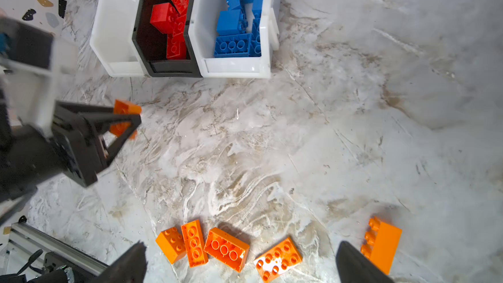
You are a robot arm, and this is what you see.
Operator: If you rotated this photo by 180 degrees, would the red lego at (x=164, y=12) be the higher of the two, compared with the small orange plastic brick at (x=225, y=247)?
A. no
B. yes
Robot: A.
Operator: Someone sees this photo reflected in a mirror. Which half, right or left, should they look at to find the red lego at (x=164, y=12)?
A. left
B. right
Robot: B.
